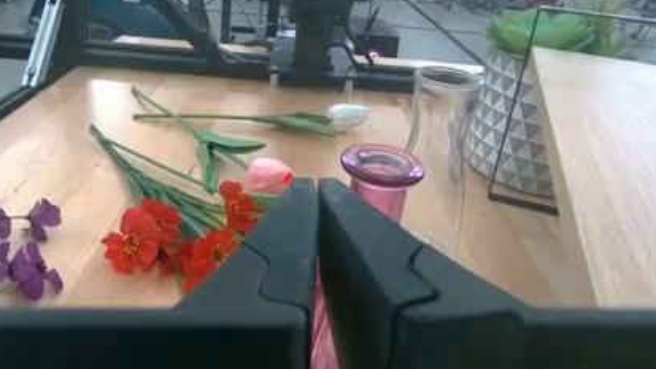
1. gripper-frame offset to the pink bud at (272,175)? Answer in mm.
It's 8 mm left, 145 mm down and 300 mm forward.
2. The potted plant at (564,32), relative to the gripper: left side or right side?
Pretty sure it's right.
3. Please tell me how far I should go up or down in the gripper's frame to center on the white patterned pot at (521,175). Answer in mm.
You'd move 167 mm down.
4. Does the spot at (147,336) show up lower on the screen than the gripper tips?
Yes.
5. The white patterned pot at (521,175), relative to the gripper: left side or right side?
Pretty sure it's right.
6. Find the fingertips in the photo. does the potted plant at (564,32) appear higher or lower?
In the photo, the potted plant at (564,32) appears higher than the fingertips.
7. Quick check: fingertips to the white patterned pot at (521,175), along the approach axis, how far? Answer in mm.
344 mm from the fingertips.
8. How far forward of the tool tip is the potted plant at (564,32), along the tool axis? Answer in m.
0.347 m more.
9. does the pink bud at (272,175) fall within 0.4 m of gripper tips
Yes
